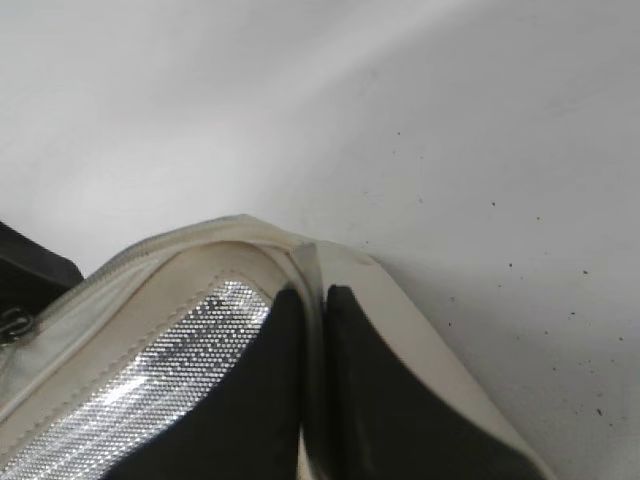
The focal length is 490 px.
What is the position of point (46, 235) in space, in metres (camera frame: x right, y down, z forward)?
(-0.178, 0.009, 0.320)

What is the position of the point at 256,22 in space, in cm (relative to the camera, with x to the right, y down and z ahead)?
(-3.8, -11.5, 28.4)

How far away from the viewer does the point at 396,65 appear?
25.5 centimetres

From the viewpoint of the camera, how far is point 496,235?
9.06 inches

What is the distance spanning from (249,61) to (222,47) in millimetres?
21

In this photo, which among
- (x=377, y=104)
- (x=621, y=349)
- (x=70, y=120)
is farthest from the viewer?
(x=70, y=120)

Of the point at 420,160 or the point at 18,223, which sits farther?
the point at 18,223

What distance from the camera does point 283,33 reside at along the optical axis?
0.28m

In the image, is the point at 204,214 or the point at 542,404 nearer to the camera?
the point at 542,404

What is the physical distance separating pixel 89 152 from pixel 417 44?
0.21m

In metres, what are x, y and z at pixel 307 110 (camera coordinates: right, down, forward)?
(-0.008, -0.061, 0.269)

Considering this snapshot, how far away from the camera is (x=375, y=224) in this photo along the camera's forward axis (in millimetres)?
250

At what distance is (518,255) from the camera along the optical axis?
22.6 centimetres

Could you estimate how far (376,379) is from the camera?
0.257ft

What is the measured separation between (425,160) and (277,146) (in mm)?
82

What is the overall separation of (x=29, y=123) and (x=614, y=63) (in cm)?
34.8

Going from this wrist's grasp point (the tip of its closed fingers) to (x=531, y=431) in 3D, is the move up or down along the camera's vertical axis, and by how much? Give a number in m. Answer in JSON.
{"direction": "down", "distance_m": 0.066}

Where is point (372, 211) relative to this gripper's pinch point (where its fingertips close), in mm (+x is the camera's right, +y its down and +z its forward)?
(27, -31, 130)

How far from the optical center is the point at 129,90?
1.019ft

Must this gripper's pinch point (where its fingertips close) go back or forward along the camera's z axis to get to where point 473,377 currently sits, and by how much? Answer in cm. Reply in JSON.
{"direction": "forward", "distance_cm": 10.7}

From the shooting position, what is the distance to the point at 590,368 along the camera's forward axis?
211mm

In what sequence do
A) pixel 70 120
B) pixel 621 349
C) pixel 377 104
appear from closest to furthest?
pixel 621 349
pixel 377 104
pixel 70 120

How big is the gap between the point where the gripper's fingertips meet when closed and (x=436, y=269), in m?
0.13

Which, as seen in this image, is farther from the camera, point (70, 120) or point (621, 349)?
point (70, 120)

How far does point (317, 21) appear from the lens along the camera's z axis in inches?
10.69

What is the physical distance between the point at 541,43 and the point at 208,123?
18.1 centimetres
